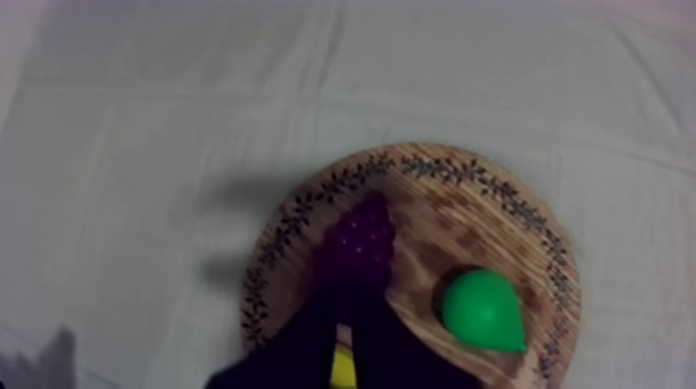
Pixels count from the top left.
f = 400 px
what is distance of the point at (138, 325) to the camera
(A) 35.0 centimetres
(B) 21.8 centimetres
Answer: A
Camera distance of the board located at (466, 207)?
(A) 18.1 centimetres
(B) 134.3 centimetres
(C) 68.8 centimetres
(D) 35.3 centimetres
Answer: D
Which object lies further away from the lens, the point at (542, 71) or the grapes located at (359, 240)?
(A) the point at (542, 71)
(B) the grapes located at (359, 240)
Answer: A
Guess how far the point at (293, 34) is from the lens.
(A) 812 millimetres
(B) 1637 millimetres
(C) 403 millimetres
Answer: C
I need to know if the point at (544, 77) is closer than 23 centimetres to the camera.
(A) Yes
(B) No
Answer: B
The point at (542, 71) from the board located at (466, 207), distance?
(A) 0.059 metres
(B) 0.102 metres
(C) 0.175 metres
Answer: C
